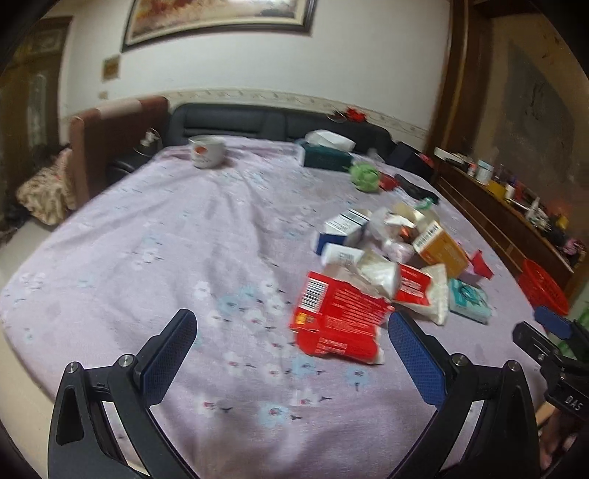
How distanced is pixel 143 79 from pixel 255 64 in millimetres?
1150

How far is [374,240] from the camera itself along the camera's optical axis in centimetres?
34.1

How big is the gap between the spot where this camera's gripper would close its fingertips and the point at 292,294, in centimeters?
9.6

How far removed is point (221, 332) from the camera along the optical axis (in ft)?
0.576

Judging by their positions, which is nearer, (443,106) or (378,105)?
(443,106)

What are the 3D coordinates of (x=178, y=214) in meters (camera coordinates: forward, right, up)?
(0.306, -0.172, 0.047)

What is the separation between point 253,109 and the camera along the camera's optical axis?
57.35 inches

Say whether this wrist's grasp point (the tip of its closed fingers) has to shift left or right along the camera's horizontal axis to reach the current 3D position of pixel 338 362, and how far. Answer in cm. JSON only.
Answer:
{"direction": "right", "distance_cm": 3.8}

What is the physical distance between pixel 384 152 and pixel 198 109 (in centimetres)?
145.5

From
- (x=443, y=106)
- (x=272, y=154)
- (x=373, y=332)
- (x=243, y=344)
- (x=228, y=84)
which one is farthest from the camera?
(x=228, y=84)

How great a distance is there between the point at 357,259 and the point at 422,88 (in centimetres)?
202.3

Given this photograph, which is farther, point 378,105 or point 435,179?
point 378,105

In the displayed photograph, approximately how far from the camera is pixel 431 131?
133.7 cm

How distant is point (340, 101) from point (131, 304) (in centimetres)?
189.6

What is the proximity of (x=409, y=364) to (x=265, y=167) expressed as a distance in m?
0.532

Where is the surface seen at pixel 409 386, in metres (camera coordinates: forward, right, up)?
(0.153, 0.103, -0.125)

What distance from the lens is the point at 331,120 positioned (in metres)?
1.468

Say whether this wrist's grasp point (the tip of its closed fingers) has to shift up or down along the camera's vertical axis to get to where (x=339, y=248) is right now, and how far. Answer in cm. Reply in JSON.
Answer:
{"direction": "up", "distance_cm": 3.2}

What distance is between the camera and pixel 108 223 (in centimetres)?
25.5

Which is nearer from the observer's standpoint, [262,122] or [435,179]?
[435,179]

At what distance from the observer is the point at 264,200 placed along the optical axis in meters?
0.383

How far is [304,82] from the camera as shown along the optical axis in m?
1.461

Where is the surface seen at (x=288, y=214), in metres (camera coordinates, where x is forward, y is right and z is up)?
(0.358, -0.008, 0.050)

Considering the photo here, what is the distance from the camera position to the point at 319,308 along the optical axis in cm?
20.4

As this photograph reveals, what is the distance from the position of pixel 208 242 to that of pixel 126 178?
30.7cm

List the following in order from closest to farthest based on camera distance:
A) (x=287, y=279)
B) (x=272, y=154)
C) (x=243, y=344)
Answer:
(x=243, y=344) < (x=287, y=279) < (x=272, y=154)

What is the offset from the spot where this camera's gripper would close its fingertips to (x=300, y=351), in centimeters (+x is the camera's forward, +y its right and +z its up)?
(4.5, 0.7, -5.4)
